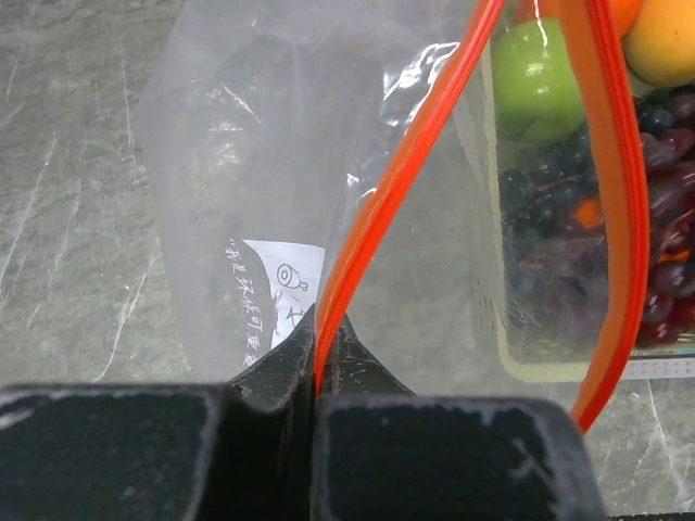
In terms of distance to the camera, between the spot at pixel column 668, row 159 and the spot at pixel column 223, row 177 the larger belongs to the spot at pixel column 223, row 177.
The distance between the lens and the spot at pixel column 193, row 125 is 331 millimeters.
Comparing the spot at pixel column 20, row 35 with the spot at pixel column 677, row 114, the object at greater depth is the spot at pixel column 20, row 35.
The segment joining the spot at pixel column 20, row 35 and the spot at pixel column 193, row 125 has a length of 161 millimeters.
A string stretched from the spot at pixel column 653, row 405 to the spot at pixel column 668, row 159 would measure 187 millimeters.
Looking through the camera, the spot at pixel column 189, row 317 is about 325 millimeters away.
Along the camera's viewing axis, the spot at pixel column 653, row 405 is 320 millimeters out.
